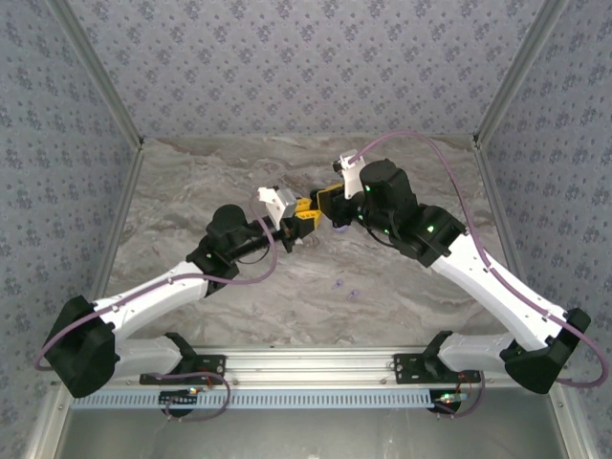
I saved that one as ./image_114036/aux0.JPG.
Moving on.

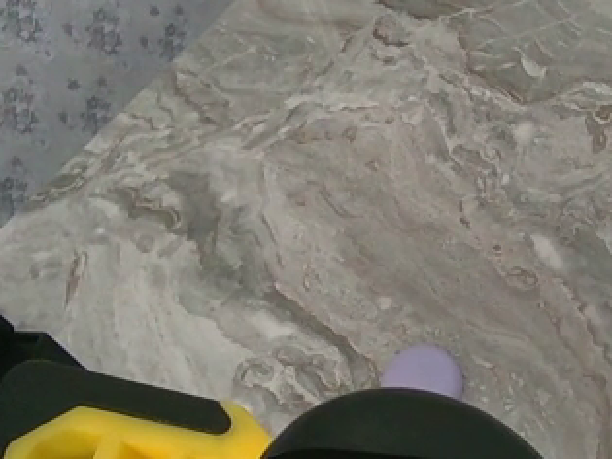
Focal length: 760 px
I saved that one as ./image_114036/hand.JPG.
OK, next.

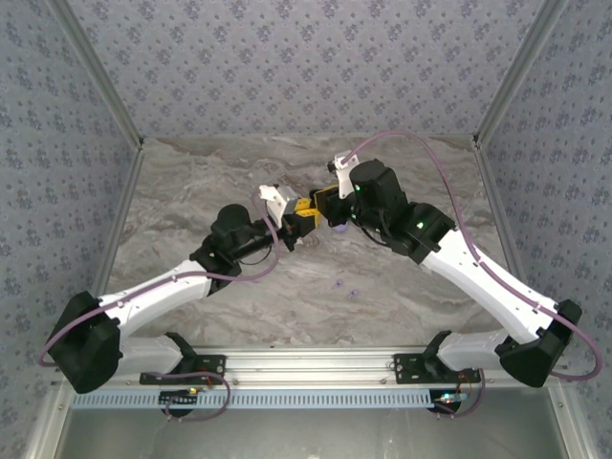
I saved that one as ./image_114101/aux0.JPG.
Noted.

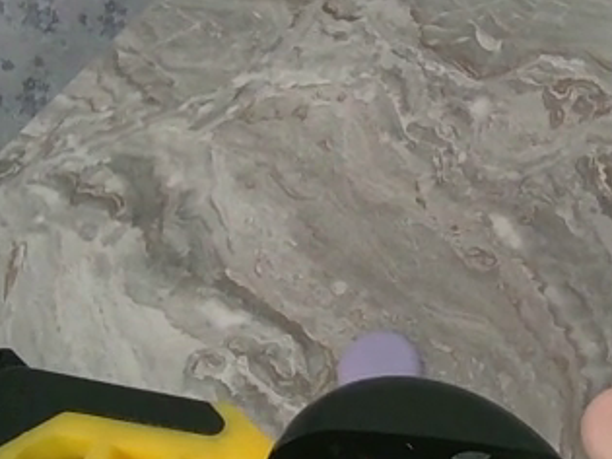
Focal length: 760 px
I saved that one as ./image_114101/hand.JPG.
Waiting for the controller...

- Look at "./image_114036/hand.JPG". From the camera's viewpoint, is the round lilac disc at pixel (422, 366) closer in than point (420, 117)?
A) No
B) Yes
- B
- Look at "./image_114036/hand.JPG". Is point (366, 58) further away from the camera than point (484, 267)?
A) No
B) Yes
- B
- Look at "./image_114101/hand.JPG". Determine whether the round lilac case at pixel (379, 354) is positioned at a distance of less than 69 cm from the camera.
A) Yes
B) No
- A
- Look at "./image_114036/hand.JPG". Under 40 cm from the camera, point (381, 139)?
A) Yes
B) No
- B
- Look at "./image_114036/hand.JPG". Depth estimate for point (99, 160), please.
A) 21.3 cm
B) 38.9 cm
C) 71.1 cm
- C
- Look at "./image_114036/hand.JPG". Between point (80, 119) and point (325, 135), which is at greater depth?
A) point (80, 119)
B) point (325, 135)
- A
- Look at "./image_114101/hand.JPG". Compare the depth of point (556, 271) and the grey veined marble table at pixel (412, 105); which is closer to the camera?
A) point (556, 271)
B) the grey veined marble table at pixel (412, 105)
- A
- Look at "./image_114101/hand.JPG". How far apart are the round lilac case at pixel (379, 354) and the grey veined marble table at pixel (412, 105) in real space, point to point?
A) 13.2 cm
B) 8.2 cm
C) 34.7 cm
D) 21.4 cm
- D
